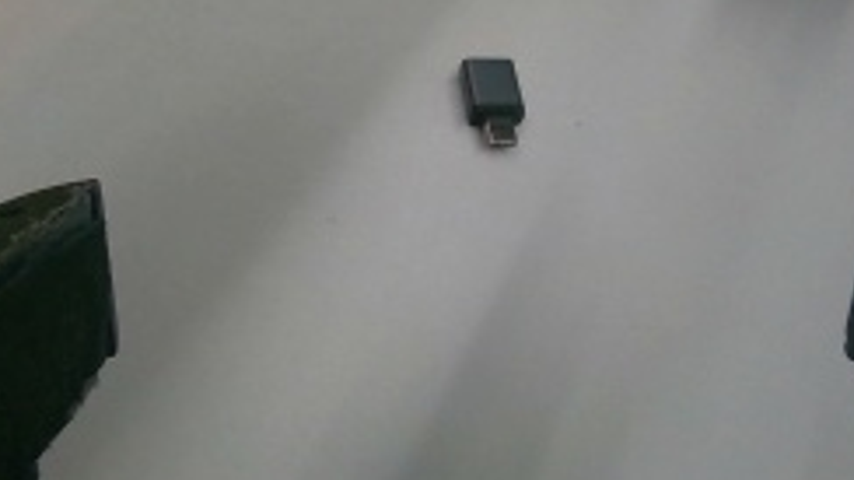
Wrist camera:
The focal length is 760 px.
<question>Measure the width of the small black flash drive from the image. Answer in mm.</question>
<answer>around 15 mm</answer>
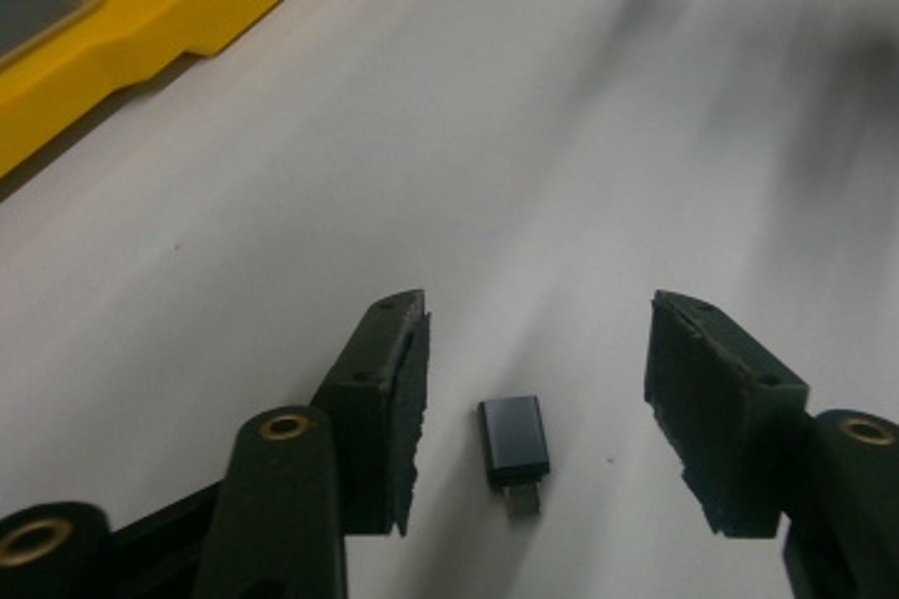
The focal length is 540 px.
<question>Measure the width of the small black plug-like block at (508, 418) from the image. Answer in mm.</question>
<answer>around 15 mm</answer>
